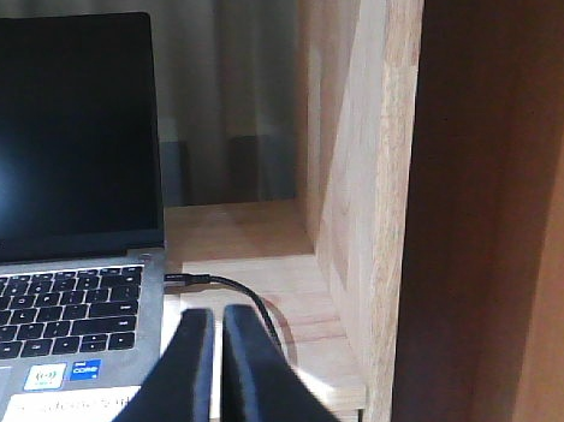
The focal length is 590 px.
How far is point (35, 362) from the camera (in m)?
0.409
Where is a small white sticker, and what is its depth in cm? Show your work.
Location: (46, 376)
Endpoints: (27, 377), (63, 375)
Span in pixels = sqrt((63 - 27)^2 + (377 - 375)^2) = 36 px
Actual span: about 2.4 cm
Distance from the camera = focal length * actual span / span in pixels = 590 * 2.4 / 36 = 39.3 cm
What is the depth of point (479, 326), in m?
0.498
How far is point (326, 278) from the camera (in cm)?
48.9
